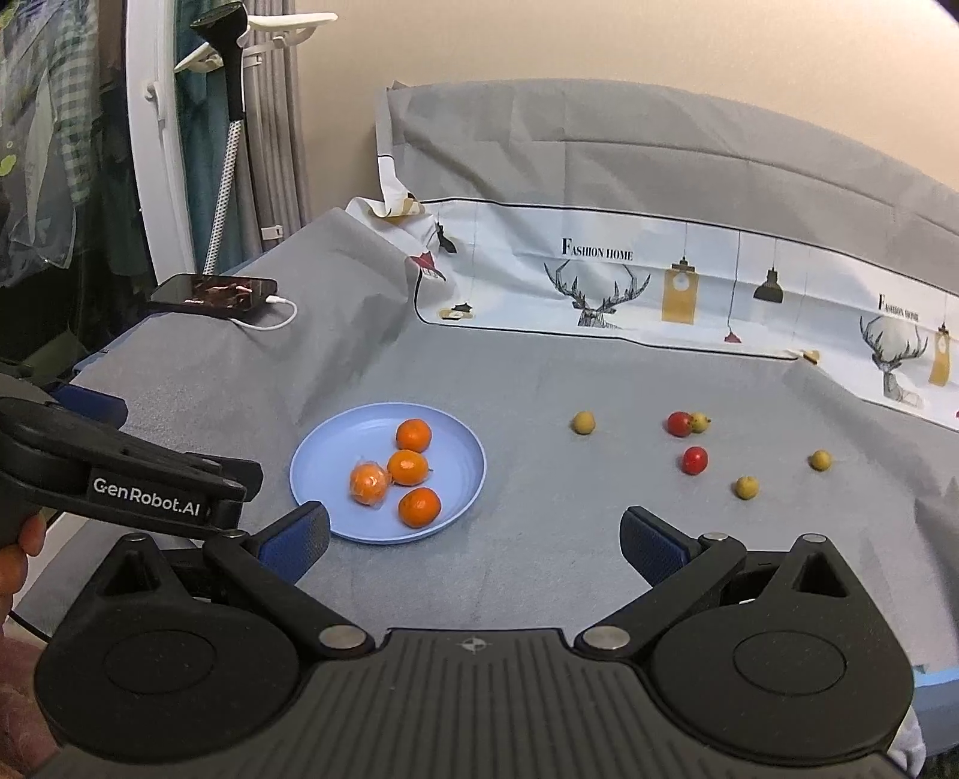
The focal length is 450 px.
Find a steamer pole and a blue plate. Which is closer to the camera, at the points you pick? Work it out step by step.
Steamer pole: pixel (231, 149), depth ≈ 69.4 cm
Blue plate: pixel (324, 485), depth ≈ 43.6 cm
Comparison: 43.6 < 69.4
Answer: blue plate
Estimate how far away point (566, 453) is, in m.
0.499
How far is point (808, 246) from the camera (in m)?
0.586
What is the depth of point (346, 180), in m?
1.043
